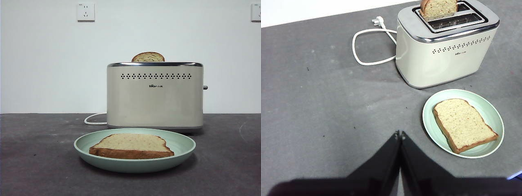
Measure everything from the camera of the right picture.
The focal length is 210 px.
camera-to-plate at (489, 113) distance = 0.53 m.
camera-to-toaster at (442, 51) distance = 0.49 m.
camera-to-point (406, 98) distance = 0.58 m.
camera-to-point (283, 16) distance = 0.77 m.
